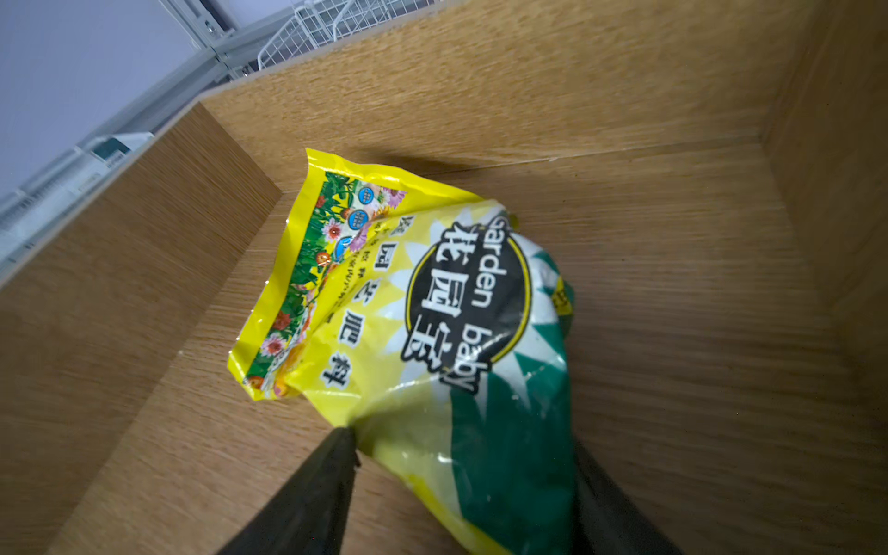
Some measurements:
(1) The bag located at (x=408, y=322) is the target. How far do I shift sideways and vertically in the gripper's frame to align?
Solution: left 1.1 centimetres / up 3.8 centimetres
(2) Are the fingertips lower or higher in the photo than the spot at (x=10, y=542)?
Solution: higher
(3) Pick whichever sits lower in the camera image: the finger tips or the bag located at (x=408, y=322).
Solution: the finger tips
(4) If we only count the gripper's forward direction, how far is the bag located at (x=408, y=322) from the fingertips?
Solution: ~0.8 centimetres
